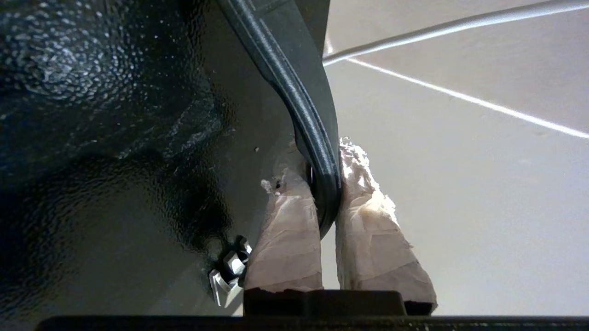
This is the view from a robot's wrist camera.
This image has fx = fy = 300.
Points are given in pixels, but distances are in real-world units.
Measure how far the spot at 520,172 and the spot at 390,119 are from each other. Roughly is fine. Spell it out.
Eighteen centimetres.
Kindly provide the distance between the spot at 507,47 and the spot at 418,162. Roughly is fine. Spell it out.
Seventeen centimetres.
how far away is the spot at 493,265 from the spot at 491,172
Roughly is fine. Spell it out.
Twelve centimetres.
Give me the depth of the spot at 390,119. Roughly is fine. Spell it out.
Forty-three centimetres.
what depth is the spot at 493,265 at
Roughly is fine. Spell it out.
Thirty-six centimetres.
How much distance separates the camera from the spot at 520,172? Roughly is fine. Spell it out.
Thirty-eight centimetres.
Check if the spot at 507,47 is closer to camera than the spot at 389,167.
Yes.
